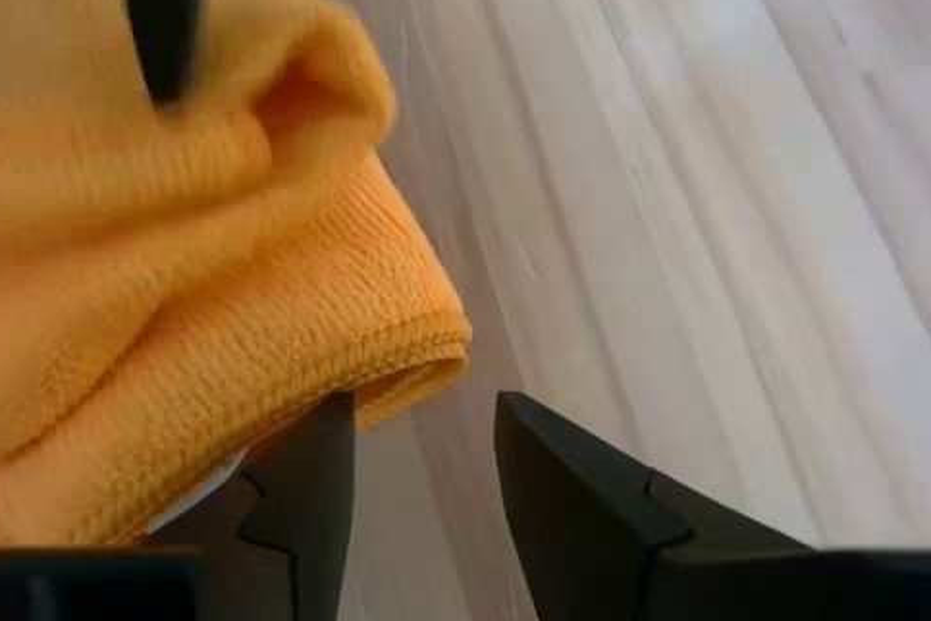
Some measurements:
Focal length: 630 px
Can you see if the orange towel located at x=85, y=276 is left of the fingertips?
Yep

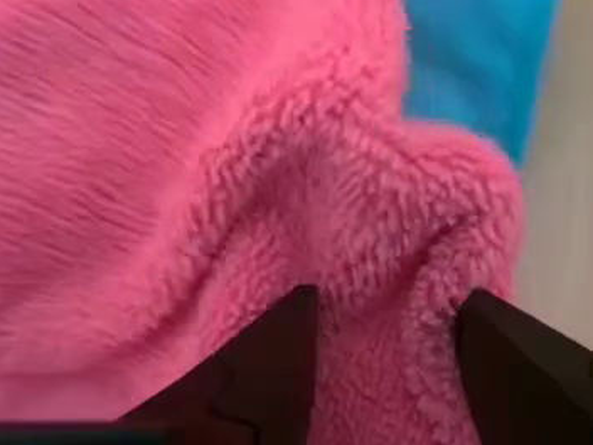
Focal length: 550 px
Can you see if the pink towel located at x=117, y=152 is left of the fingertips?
Yep

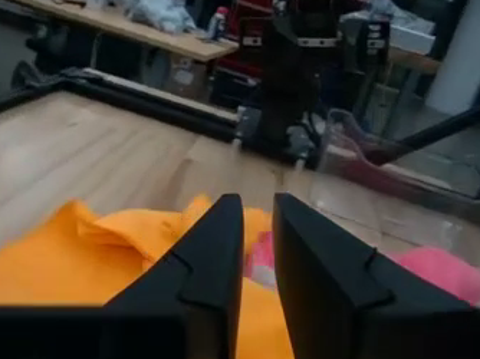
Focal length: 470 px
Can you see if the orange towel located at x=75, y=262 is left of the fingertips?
Yep

